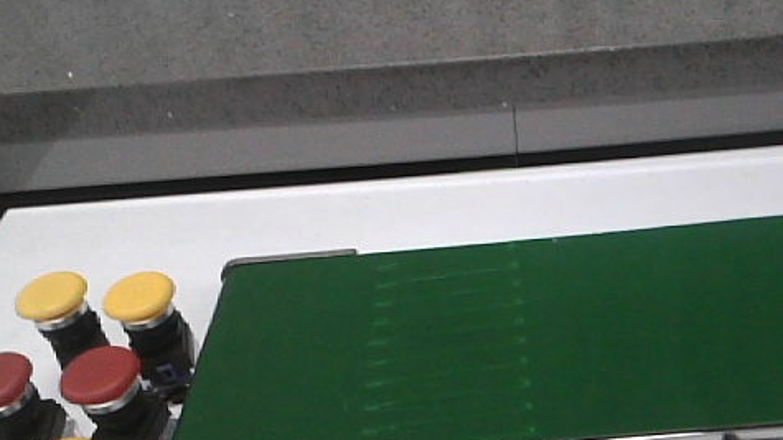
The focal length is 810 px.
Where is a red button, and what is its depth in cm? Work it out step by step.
Location: (96, 378)
Opposite edges: (63, 375), (137, 375)
Size in pixels = 137 - 63 = 74 px
True size ~ 3.7 cm
Depth = focal length * true size / size in pixels = 810 * 3.7 / 74 = 40.5 cm
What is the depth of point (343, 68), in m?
0.587
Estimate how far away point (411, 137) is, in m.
0.634
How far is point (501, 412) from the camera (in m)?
0.378
